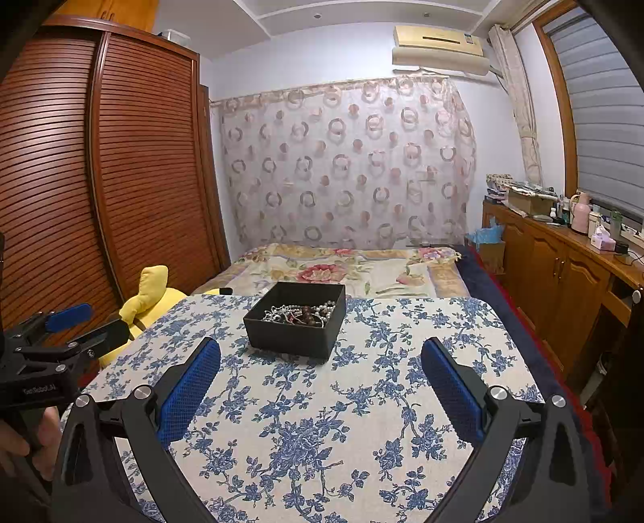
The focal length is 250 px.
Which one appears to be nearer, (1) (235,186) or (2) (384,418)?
(2) (384,418)

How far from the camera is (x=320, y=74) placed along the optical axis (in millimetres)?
1687

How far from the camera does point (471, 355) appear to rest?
0.970 feet

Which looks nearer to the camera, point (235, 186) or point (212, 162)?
point (212, 162)

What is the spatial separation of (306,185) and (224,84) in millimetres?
1433

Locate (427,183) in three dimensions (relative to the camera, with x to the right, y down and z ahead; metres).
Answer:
(0.910, -0.757, 1.890)

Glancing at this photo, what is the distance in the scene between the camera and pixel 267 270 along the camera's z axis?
1.335 m

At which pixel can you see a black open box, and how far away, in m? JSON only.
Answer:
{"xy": [294, 334], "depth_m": 0.331}

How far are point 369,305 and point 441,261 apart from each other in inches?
38.83

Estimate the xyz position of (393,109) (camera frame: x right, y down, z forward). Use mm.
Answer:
(611, -1376, 1709)

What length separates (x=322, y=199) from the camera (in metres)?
2.140

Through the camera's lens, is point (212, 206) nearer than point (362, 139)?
Yes

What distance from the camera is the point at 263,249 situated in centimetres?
155.8

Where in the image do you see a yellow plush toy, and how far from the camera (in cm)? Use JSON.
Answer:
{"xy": [153, 298], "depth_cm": 64.7}

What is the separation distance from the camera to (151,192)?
89.1cm

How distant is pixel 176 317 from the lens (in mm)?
471

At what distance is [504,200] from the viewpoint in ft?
5.013

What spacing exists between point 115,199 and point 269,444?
100.1cm

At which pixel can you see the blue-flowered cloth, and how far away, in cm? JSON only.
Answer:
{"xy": [322, 423], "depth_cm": 23.9}

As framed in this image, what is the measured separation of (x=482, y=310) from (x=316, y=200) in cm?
193.4
